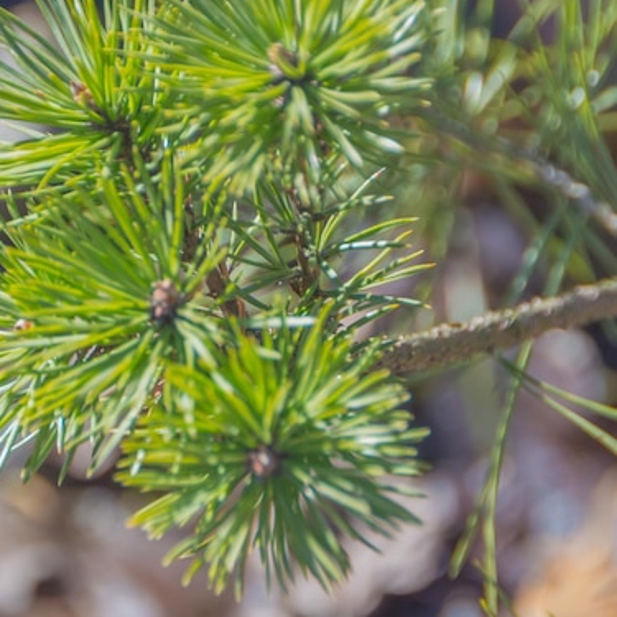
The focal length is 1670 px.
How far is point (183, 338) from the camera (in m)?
0.398
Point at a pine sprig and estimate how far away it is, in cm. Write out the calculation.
Location: (273, 458)
Endpoints: (132, 520), (408, 415)
Size in the image = √((408 - 132)² + (520 - 415)²) = 295 px
Real size ≈ 7.0 cm
Depth = focal length · real size / size in the image = 1670 · 7.0 / 295 = 39.6 cm
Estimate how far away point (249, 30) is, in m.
0.408
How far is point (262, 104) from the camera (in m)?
0.401
